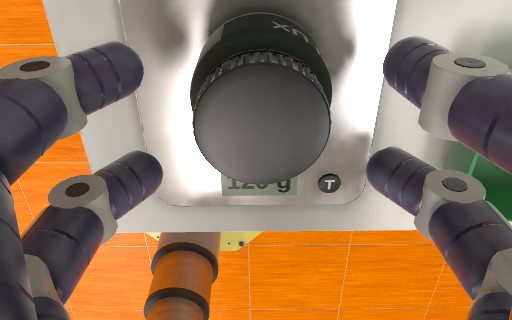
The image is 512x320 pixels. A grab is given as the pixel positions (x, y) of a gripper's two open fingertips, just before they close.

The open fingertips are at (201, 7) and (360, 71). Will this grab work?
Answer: No

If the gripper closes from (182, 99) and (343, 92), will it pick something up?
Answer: Yes

